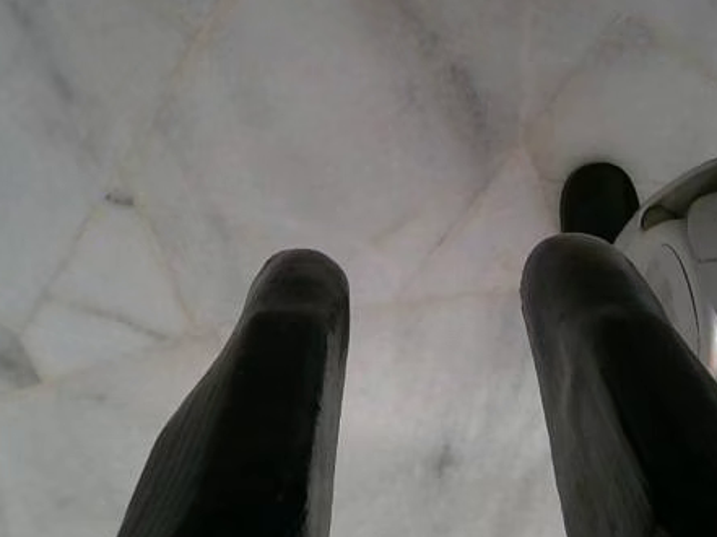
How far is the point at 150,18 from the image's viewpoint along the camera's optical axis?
646 millimetres

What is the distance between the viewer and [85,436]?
75.4cm

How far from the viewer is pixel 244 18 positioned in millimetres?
628

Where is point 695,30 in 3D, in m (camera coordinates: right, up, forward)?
(0.293, 0.208, 0.553)

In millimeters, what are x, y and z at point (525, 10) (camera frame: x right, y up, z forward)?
(150, 230, 576)

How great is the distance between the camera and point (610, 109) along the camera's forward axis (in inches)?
22.70

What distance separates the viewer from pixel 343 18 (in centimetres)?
61.0

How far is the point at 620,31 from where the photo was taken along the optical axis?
56.4 centimetres

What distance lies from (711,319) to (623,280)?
0.668 ft

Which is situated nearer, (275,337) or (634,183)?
(275,337)

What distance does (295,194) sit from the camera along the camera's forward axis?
65.1 cm

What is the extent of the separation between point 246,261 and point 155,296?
10.8 centimetres

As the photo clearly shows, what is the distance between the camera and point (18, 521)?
0.793 meters

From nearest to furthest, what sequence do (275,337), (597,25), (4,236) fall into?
(275,337), (597,25), (4,236)

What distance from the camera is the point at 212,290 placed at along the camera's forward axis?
27.00 inches

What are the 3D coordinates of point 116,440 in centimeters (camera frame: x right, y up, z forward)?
(-26.4, -18.7, 74.7)

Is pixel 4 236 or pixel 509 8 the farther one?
pixel 4 236

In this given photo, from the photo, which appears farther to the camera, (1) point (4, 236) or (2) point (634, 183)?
(1) point (4, 236)

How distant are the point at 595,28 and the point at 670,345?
0.573m

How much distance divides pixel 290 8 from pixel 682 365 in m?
0.615

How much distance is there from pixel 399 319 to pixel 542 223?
0.542 ft

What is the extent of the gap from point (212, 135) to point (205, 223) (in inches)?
3.45

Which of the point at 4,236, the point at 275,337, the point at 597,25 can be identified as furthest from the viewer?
the point at 4,236
